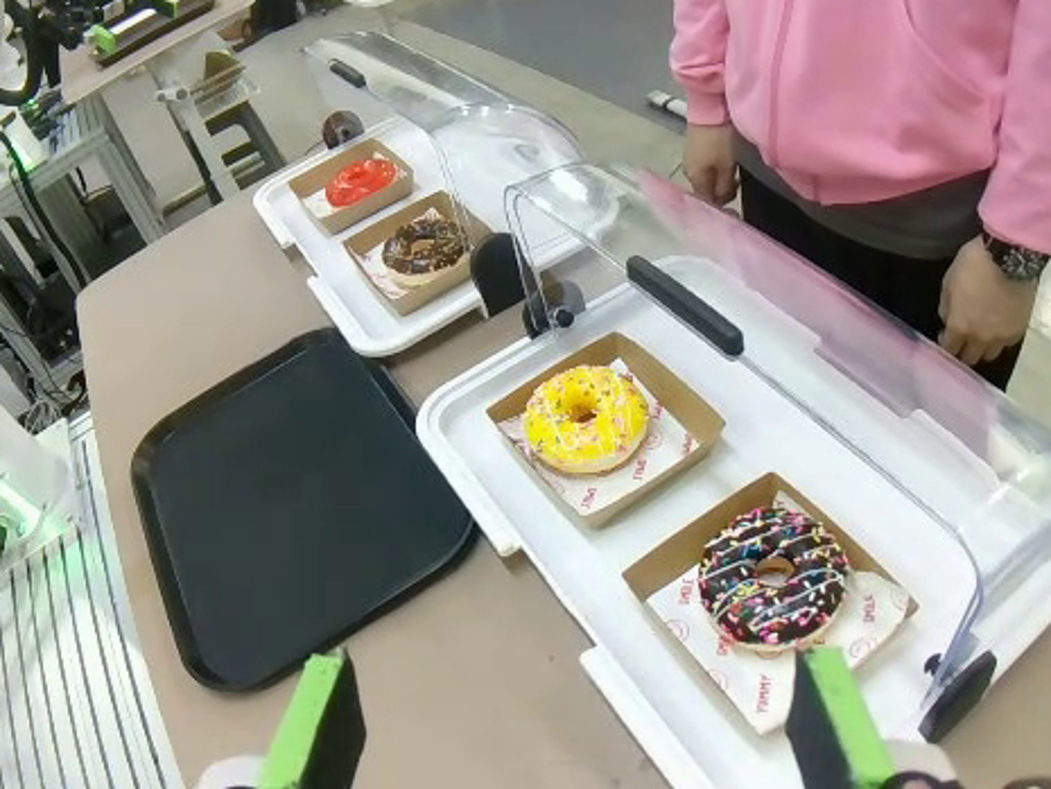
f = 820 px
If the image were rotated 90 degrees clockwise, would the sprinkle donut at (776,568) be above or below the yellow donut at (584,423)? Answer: below
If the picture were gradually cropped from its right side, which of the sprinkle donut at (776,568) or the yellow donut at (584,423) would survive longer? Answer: the yellow donut
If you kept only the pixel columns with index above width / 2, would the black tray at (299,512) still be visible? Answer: no
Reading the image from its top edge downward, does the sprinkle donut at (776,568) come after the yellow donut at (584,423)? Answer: yes
